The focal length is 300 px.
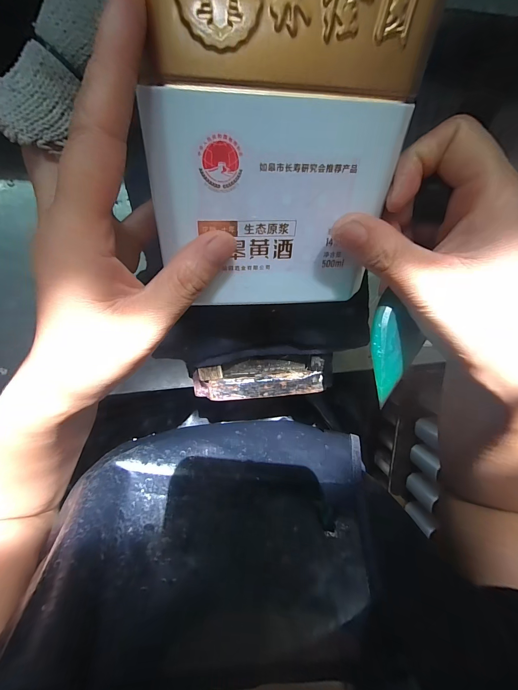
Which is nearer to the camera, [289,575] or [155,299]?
[155,299]

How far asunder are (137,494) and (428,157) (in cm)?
24.2

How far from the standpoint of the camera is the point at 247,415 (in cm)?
33.4

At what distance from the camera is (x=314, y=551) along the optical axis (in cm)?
18.3

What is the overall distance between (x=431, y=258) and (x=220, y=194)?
9.8 cm

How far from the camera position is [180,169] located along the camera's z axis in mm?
123

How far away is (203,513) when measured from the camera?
7.51 inches

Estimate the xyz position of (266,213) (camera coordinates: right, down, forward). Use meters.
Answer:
(0.003, -0.060, 0.138)

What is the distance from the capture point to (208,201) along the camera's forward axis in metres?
0.13

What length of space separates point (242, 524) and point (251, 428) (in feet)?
0.26

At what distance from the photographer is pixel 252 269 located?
15.4 cm

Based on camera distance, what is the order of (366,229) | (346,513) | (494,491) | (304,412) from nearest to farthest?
(366,229) → (346,513) → (494,491) → (304,412)

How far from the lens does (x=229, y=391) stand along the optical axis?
227 millimetres

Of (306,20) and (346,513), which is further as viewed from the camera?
(346,513)

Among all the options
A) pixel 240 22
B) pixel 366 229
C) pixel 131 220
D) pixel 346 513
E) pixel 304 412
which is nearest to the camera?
pixel 240 22

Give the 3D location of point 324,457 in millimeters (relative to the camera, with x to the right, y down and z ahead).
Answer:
(52, 89, 240)

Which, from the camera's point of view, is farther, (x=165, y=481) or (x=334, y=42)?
(x=165, y=481)

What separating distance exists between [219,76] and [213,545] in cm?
22.4

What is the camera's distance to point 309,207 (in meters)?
0.14

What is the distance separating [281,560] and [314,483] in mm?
55

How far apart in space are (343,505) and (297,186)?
0.646 feet

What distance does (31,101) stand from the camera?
0.11 meters

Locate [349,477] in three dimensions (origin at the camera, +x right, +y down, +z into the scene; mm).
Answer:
(67, 98, 225)
